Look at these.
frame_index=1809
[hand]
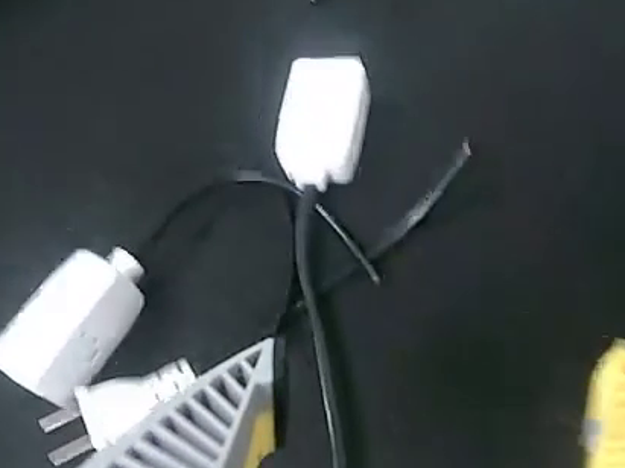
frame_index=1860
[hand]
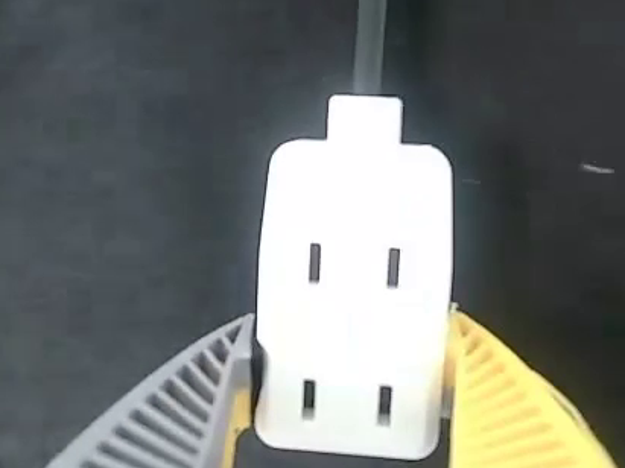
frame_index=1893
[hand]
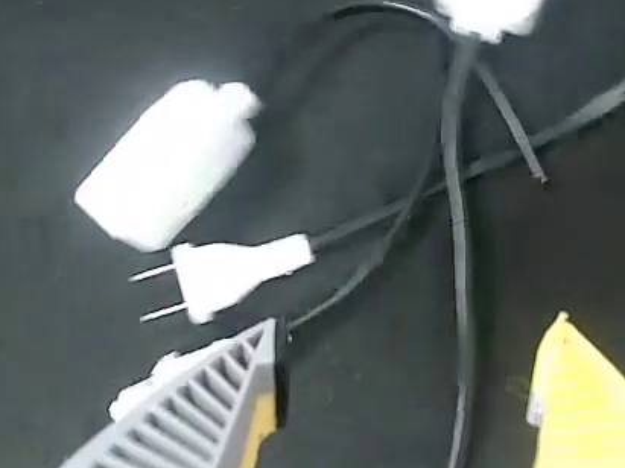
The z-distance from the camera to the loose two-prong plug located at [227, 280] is 8 in.
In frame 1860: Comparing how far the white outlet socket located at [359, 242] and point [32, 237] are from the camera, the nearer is the white outlet socket located at [359, 242].
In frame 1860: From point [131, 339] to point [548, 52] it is 4 in.
